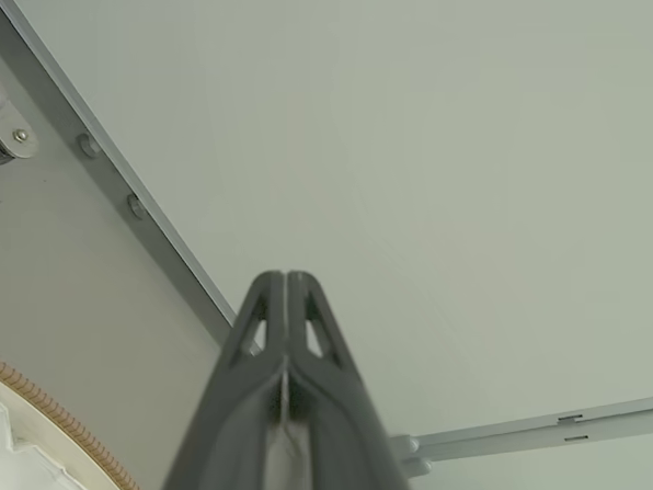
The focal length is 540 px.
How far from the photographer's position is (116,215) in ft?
2.457

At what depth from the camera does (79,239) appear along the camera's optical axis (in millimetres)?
666

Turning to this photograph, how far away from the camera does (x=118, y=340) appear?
0.675 meters

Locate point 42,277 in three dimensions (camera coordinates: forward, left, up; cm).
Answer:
(59.4, 33.3, -3.8)

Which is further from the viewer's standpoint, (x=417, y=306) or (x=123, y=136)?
(x=417, y=306)

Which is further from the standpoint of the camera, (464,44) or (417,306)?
(417,306)

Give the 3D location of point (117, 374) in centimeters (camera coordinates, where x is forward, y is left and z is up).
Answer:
(65.8, 26.7, -16.6)

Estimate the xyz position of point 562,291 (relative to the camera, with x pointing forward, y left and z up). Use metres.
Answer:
(0.722, -0.306, -0.060)

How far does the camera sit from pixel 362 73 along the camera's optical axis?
583 mm

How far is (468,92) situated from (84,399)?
1.815ft

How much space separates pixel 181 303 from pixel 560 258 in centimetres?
53.9

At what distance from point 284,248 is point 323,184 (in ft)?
0.374

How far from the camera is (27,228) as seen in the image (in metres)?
0.597

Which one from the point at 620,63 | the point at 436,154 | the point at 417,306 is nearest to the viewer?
the point at 620,63

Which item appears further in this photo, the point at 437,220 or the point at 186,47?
the point at 437,220

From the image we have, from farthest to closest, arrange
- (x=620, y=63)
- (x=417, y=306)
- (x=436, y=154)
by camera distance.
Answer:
(x=417, y=306) → (x=436, y=154) → (x=620, y=63)

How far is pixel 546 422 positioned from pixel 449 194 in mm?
453

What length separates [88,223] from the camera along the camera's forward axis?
2.267ft

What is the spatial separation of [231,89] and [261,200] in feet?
0.483

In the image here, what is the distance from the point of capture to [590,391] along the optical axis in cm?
82.3

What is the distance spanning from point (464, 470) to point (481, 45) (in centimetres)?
73.9

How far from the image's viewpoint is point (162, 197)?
2.304 ft

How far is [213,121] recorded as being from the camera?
2.071ft
